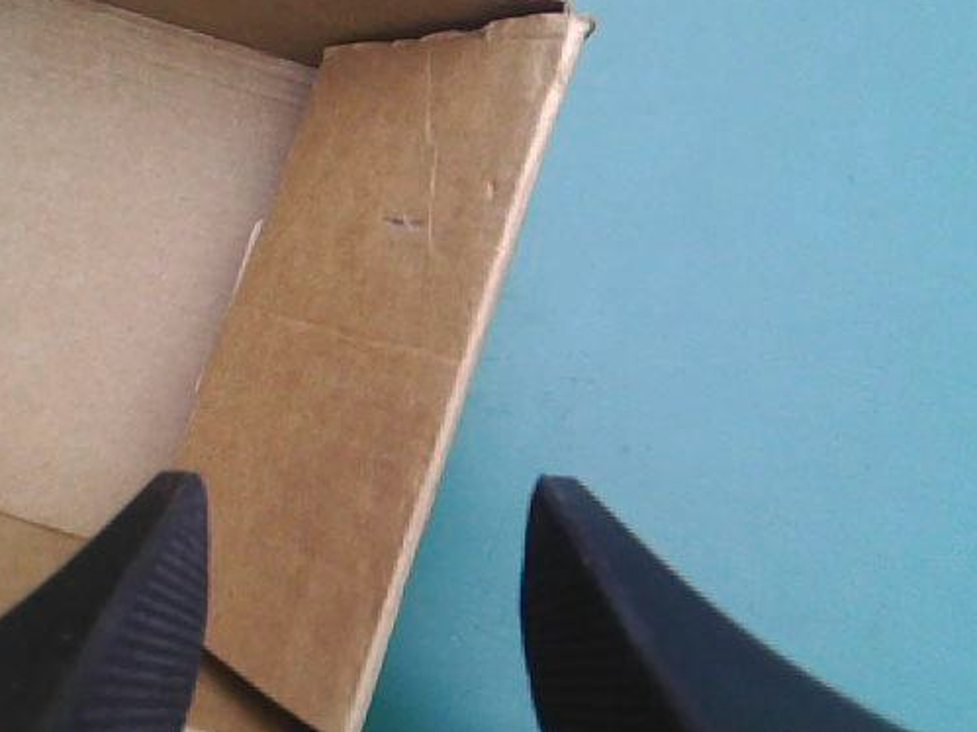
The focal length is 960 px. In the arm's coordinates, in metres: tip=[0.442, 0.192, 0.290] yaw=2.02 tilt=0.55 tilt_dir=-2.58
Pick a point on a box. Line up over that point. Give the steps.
Box: at (128, 179)
Going straight down, the gripper lands at: (386, 513)
Error right in the image ≈ -0.091 m
Error up in the image ≈ 0.105 m
Image right, in the arm's axes = (cos(yaw), sin(yaw)) = (cos(2.02), sin(2.02)) = (-0.434, 0.901)
Image up, in the arm's axes = (-sin(yaw), cos(yaw)) = (-0.901, -0.434)
Move = error right × image right + error up × image up = -0.091 × (-0.434, 0.901) + 0.105 × (-0.901, -0.434) = (-0.055, -0.128) m
New position = tip + move = (0.442, 0.192) + (-0.055, -0.128) = (0.387, 0.064) m
Length of the move = √((-0.055)² + (-0.128)²) = 0.139 m
Lined up to begin with (within 0.02 m)? 0.139 ≥ 0.02, so no
